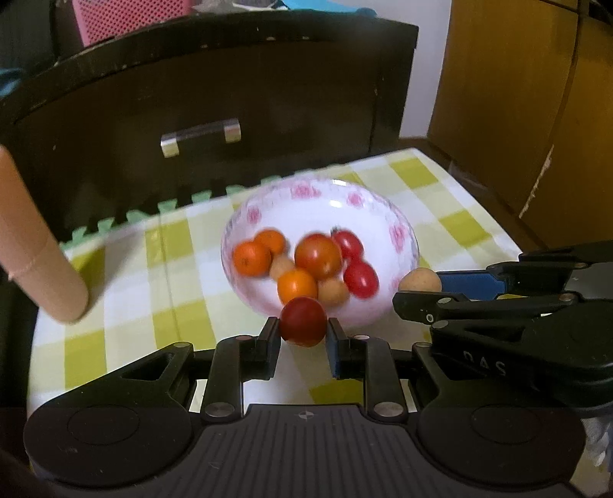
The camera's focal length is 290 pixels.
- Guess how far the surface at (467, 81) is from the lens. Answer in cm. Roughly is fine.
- approximately 63 centimeters
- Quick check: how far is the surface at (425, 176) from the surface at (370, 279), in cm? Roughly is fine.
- approximately 23 centimeters
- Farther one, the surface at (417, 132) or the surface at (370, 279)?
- the surface at (417, 132)
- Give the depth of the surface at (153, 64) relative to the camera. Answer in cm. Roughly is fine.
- approximately 21 centimeters
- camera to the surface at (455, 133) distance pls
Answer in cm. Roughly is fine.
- approximately 76 centimeters
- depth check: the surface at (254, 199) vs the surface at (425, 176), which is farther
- the surface at (425, 176)
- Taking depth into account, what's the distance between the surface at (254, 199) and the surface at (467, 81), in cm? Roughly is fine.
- approximately 79 centimeters
